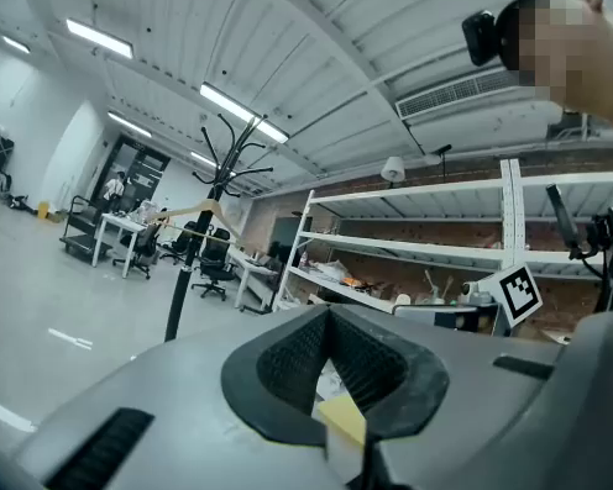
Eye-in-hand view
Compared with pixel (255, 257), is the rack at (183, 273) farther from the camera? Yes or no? No.
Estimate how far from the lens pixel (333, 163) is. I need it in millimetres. Approx. 3106 mm.
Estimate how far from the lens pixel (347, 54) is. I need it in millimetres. Approx. 965 mm.
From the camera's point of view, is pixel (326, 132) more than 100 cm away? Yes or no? Yes.
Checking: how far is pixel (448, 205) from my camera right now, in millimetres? Approx. 1228 mm.
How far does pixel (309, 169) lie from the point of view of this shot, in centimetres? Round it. Approx. 332 cm.
